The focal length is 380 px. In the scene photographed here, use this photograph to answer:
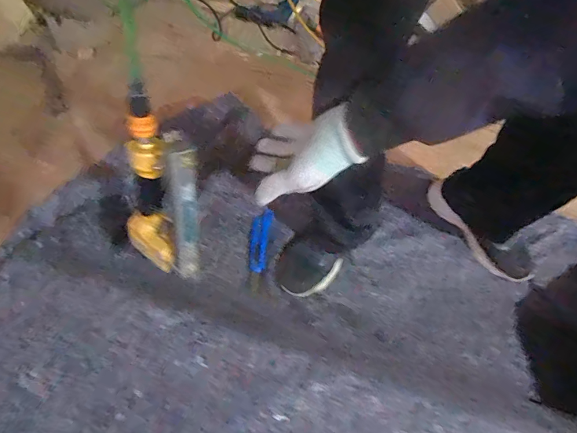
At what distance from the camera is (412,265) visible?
0.81 meters

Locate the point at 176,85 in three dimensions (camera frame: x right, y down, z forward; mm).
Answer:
(-381, -448, 1281)

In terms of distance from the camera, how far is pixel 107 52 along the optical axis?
1156mm

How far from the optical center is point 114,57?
117.6cm

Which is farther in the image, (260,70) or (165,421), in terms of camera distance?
(260,70)

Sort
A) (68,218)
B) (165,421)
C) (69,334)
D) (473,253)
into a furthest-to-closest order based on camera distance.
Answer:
(473,253), (68,218), (69,334), (165,421)

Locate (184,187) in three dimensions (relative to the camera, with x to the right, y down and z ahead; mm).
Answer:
(-115, -32, 415)

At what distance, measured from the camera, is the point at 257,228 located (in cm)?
81.8

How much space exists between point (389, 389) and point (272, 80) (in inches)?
37.75

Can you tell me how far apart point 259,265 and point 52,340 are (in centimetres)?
38.3

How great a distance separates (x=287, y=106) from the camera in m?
1.16

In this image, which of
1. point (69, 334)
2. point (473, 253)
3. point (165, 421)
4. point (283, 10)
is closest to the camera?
point (165, 421)

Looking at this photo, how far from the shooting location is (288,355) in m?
0.50

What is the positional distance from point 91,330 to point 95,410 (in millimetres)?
101

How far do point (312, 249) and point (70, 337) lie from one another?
0.44 meters

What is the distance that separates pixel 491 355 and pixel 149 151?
685 mm

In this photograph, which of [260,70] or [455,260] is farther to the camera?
[260,70]

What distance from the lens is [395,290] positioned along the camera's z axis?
773mm

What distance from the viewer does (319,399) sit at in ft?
1.53

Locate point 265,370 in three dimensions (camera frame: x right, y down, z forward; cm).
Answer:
(-3.0, 19.9, 48.4)

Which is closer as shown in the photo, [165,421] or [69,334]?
[165,421]

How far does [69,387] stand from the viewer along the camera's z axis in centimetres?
46.4

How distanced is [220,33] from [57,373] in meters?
1.11
